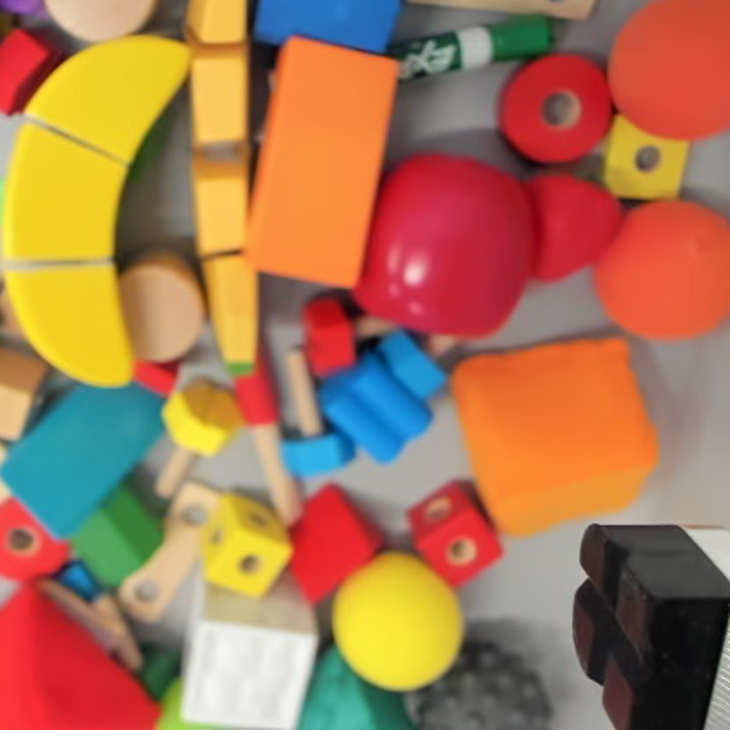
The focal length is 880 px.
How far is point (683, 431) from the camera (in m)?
0.452
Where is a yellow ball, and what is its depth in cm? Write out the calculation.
Position in the image: (396, 615)
Opposite edges: (350, 577), (444, 671)
Size in pixels = √((444 − 350)² + (671 − 577)²) = 133 px
Real size ≈ 6.3 cm
Distance from the camera = focal length × real size / size in pixels = 880 × 6.3 / 133 = 41.7 cm
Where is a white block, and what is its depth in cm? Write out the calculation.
Position in the image: (251, 646)
Opposite edges: (188, 644), (314, 656)
Size in pixels = √((314 − 188)² + (656 − 644)²) = 127 px
Real size ≈ 5.9 cm
Distance from the camera = focal length × real size / size in pixels = 880 × 5.9 / 127 = 40.9 cm
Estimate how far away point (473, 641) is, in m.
0.470
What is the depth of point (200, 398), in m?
0.419
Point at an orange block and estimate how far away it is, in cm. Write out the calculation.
Position in the image: (333, 98)
Opposite edges: (298, 277), (342, 48)
Size in pixels = √((342 − 298)² + (277 − 48)²) = 233 px
Real size ≈ 9.0 cm
Distance from the camera = focal length × real size / size in pixels = 880 × 9.0 / 233 = 34.0 cm
